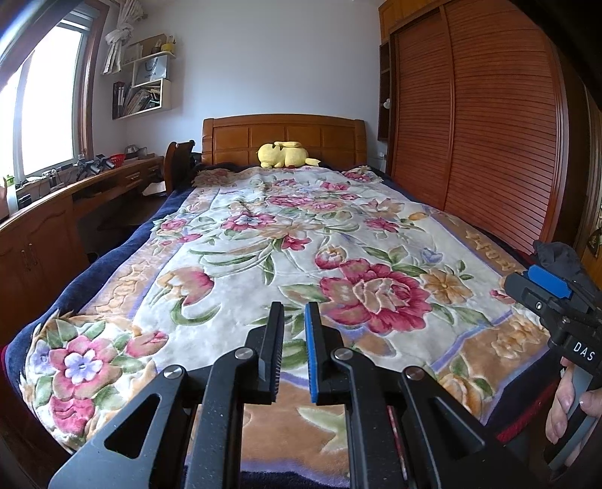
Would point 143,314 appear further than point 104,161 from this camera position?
No

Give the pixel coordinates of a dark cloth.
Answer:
(556,255)

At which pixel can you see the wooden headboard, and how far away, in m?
(281,132), 1.749 m

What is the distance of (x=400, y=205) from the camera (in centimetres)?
96.9

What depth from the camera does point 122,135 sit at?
4.915ft

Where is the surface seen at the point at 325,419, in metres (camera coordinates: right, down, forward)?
(0.039, 0.212, 0.238)

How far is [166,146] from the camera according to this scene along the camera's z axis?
1.726 m

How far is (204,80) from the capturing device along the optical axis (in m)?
1.491

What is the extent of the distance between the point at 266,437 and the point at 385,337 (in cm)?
26.8

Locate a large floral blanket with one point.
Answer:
(286, 240)

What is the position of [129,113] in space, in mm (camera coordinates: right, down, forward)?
(-1411, -1196, 1339)

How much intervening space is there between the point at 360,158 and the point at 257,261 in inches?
66.26

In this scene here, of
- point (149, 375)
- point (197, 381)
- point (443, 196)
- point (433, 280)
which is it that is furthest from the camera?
point (443, 196)

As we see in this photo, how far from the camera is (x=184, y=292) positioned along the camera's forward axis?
1.575ft

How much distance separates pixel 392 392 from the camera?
0.065 metres

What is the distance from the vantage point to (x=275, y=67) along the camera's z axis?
5.006 ft

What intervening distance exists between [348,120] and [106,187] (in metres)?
1.952

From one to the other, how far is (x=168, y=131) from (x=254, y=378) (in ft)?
7.412

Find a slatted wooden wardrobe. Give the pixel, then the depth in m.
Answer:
(470, 113), 0.744 m

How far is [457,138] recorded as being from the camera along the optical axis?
896 mm

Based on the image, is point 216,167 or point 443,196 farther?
point 216,167

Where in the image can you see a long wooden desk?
(56, 203)

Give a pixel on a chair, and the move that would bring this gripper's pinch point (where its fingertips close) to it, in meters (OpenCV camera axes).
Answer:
(178, 157), offset (-0.712, -0.618, 1.080)
